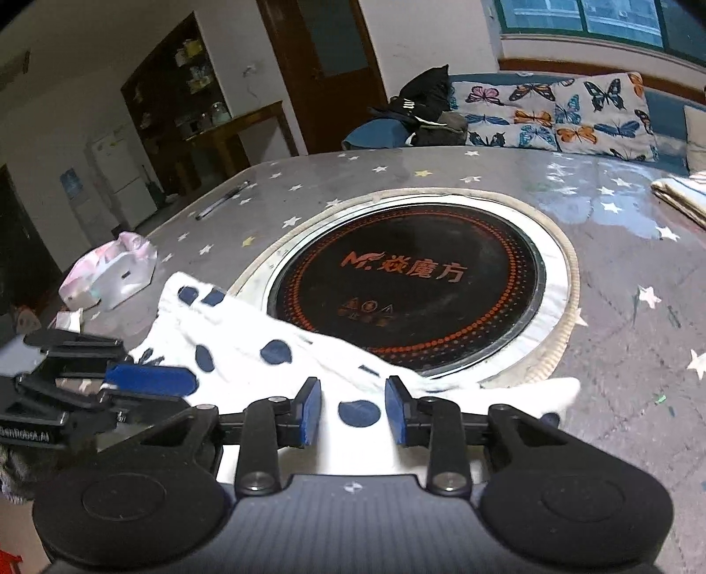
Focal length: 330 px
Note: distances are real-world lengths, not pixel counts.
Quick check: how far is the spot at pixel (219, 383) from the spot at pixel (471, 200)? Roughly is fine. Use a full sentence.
The direct distance between the spot at pixel (219, 383) and the spot at pixel (471, 200) works out to 0.3 m.
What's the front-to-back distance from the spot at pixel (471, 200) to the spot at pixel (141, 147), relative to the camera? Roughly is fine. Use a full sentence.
From the viewpoint, the spot at pixel (141, 147) is farther than the spot at pixel (471, 200) by approximately 3.3 m.
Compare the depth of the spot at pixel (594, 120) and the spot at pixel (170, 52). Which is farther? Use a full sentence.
Comparing the spot at pixel (170, 52) and the spot at pixel (594, 120), the more distant object is the spot at pixel (170, 52).
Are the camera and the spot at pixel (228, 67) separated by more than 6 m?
No
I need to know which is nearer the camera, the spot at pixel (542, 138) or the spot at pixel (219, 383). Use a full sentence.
Between the spot at pixel (219, 383) and the spot at pixel (542, 138), the nearer to the camera turns out to be the spot at pixel (219, 383).
